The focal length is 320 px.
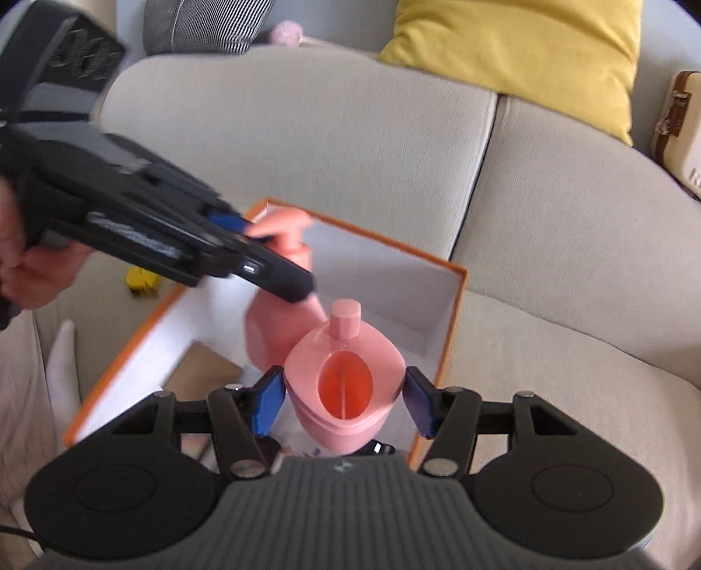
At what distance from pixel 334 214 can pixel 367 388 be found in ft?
1.360

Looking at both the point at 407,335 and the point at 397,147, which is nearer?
the point at 407,335

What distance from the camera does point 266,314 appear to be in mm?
189

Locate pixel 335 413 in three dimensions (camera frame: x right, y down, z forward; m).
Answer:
(-0.006, 0.048, 0.130)

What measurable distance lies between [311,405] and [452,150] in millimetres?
421

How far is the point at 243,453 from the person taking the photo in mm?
61

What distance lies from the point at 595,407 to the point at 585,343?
0.371 feet

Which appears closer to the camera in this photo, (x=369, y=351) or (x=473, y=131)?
(x=369, y=351)

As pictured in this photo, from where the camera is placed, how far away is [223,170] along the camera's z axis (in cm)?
55.0

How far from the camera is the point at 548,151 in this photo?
37.3 centimetres

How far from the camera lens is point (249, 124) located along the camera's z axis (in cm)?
50.0

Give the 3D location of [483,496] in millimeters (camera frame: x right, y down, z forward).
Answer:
(24, 36, 49)

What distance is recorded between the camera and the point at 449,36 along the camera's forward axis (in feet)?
1.189

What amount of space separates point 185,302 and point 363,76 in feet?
1.367

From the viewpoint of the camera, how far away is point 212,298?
0.972 ft

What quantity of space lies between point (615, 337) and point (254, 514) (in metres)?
0.583

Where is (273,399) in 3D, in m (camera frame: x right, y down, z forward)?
(-0.028, 0.036, 0.111)

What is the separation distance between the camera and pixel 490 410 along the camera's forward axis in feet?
0.277

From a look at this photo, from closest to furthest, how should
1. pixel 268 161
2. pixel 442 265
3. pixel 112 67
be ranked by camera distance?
1. pixel 442 265
2. pixel 268 161
3. pixel 112 67

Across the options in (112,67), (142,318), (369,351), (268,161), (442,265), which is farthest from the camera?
(112,67)

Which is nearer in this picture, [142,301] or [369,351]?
[369,351]

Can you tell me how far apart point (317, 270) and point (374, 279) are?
0.228 ft

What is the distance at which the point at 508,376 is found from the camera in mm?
352
